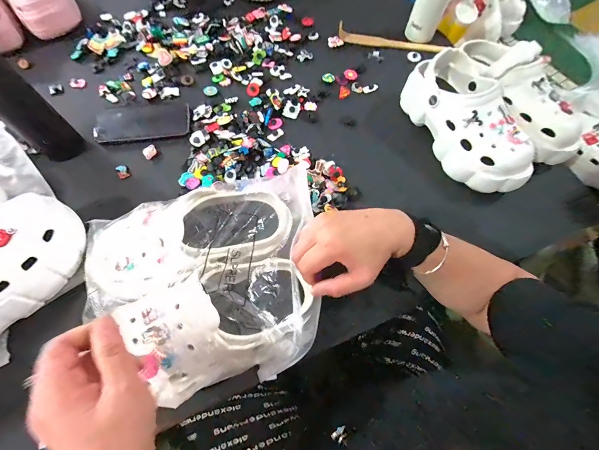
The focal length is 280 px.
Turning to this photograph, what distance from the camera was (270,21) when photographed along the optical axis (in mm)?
636

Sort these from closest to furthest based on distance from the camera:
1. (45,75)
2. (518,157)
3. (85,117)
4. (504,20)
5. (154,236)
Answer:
1. (154,236)
2. (518,157)
3. (85,117)
4. (45,75)
5. (504,20)

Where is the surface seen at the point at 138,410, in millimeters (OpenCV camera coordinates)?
(-121, 139, 207)

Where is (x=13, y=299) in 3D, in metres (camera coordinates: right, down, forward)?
(-0.340, 0.088, 0.328)

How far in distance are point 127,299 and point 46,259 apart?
0.14 m

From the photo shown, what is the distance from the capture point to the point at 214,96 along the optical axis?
541mm

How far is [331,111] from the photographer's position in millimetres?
556

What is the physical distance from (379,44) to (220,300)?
65.0 centimetres

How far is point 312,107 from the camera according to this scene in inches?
21.30

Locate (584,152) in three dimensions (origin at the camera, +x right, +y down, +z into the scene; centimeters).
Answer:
(59.4, -15.1, 57.4)

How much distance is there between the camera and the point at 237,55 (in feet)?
1.92

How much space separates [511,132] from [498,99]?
0.06 m

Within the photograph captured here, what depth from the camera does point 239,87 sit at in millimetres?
555

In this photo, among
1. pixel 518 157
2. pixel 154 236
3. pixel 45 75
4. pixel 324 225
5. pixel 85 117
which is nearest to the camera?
pixel 324 225

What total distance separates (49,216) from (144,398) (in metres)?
0.29

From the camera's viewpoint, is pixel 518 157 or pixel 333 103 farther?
pixel 333 103

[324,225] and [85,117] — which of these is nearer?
[324,225]

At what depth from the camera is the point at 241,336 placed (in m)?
0.29

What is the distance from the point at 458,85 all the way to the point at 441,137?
11.6 cm

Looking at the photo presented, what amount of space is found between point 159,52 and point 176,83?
9.1 centimetres

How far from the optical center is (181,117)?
51.5 centimetres

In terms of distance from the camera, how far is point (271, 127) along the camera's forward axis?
1.684 ft

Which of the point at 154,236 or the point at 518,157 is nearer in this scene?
the point at 154,236
